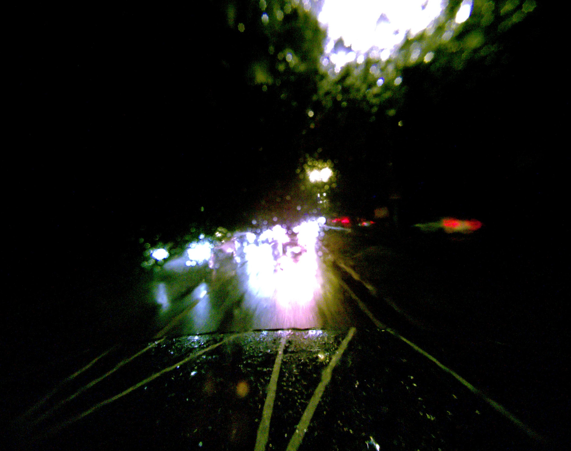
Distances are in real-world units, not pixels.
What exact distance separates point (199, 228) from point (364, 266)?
26.4 metres

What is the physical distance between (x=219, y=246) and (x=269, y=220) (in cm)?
5860

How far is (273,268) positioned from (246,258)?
300 cm

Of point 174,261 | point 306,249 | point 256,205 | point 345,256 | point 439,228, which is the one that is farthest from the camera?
point 256,205

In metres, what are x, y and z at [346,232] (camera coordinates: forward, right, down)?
(16.44, 4.94, 0.39)

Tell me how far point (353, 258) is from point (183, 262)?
20.7 feet

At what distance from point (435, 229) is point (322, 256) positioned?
11.4 m

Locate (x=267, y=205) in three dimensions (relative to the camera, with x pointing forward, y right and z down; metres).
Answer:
(69.04, -6.68, -7.60)

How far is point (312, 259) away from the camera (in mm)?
9261

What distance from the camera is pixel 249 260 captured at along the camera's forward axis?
984 cm

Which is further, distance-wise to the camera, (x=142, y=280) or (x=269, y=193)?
(x=269, y=193)

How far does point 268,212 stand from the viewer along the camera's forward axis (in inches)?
2706

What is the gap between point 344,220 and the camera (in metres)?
65.3

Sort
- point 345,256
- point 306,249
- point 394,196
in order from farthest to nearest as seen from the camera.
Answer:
point 306,249 → point 345,256 → point 394,196

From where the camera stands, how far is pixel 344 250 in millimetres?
10435

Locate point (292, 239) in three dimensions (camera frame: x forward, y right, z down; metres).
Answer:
(11.91, 0.36, 0.73)

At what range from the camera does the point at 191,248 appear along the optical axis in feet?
23.0

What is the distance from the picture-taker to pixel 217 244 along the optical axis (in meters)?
8.24

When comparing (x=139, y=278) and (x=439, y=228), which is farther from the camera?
(x=439, y=228)

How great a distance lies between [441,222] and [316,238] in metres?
10.0

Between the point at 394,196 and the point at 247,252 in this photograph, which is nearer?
the point at 394,196

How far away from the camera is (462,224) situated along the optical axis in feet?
43.8

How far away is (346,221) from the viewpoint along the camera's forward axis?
6503cm
